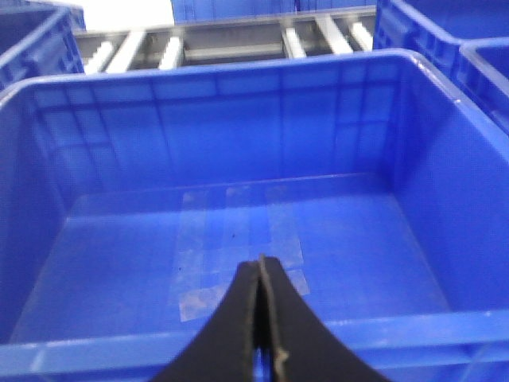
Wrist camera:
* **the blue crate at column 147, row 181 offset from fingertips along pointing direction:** 37.2 centimeters
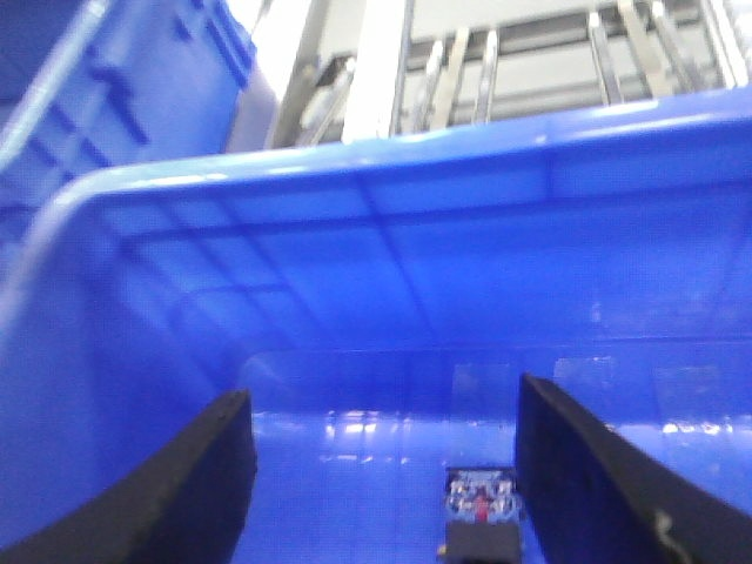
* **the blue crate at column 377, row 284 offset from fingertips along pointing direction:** 16.9 centimeters
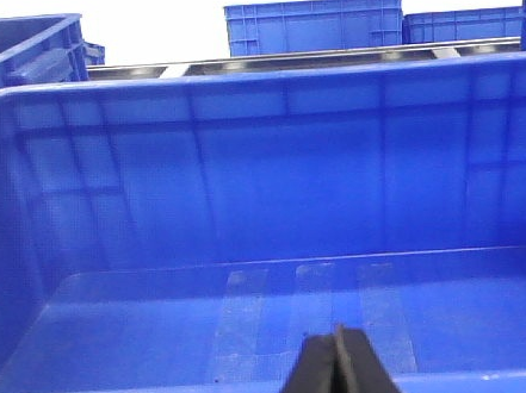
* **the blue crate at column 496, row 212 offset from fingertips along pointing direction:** 34.7 centimeters
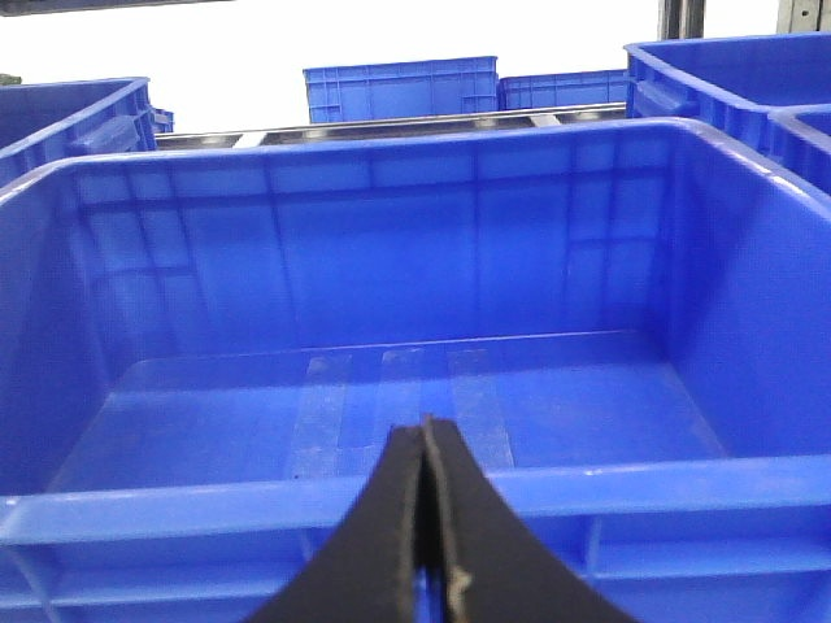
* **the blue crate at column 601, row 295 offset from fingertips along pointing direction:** 34.9 centimeters
